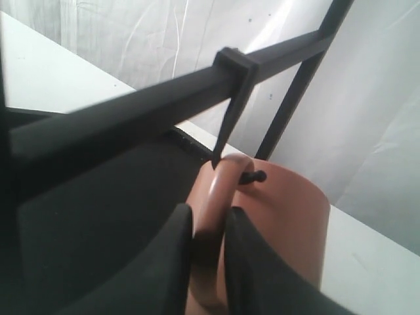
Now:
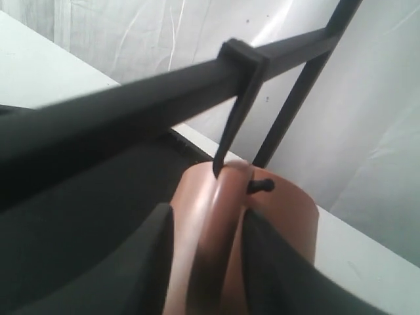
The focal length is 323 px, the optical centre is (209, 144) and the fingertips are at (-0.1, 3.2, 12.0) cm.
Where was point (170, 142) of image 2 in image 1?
[176, 140]
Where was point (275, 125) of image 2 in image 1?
[275, 121]
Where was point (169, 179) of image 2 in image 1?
[176, 175]
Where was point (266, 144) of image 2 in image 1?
[267, 139]
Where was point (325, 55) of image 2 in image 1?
[319, 55]
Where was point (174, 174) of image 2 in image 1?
[180, 171]
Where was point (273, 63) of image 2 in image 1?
[262, 68]
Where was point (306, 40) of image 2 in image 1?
[298, 44]
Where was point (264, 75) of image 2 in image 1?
[254, 78]
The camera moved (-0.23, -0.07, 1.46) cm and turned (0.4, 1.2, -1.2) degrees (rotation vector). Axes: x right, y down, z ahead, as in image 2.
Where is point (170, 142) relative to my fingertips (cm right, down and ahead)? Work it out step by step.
Match in image 1: (176, 140)
Lens distortion: small
Corrected for the turn = (176, 140) rotated by (-0.4, -1.2, 1.2) degrees = (169, 141)
Parallax in x = 169 - 170 = -1 px, too small to triangulate
Depth ≈ 31.4 cm
Right of the camera = (x - centre x) × depth / focal length = (170 - 209) × 31.4 / 323 = -3.8 cm
Down from the camera = (y - centre y) × depth / focal length = (142 - 144) × 31.4 / 323 = -0.2 cm
Offset = (right, down, depth) - fingertips = (-3.8, -0.2, 31.4) - (-0.1, 3.2, 12.0) = (-3.7, -3.4, 19.4) cm
Would closing now pinch that exact spot? no
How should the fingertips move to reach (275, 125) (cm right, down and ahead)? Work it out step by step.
Match in image 1: (275, 121)
Lens distortion: small
Corrected for the turn = (275, 121) rotated by (-0.4, -1.2, 1.2) degrees = (268, 125)
Parallax in x = 268 - 275 = -7 px, too small to triangulate
Depth ≈ 21.8 cm
Right of the camera = (x - centre x) × depth / focal length = (275 - 209) × 21.8 / 323 = 4.5 cm
Down from the camera = (y - centre y) × depth / focal length = (125 - 144) × 21.8 / 323 = -1.3 cm
Offset = (right, down, depth) - fingertips = (4.5, -1.3, 21.8) - (-0.1, 3.2, 12.0) = (4.6, -4.5, 9.8) cm
Would closing now pinch that exact spot? no
